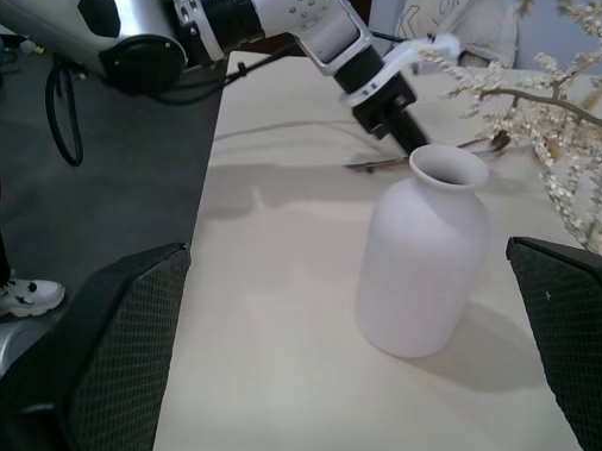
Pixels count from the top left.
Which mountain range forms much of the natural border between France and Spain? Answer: The Pyrenees form much of the natural border between France and Spain.
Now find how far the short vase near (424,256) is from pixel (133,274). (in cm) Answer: 22.1 cm.
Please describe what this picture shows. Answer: A white vase stands on a pale table between the dark fingers of a gripper, with a robot arm and sprigs of small pale flowers behind it.
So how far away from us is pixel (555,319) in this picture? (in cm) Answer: 8.4 cm.
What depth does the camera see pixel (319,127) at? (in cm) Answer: 55.4 cm.
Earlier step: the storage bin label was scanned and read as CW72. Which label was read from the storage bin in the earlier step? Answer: CW72
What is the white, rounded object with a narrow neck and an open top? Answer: It is a vase.
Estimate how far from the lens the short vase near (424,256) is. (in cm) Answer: 27.4 cm.
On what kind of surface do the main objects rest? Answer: A pale, smooth tabletop
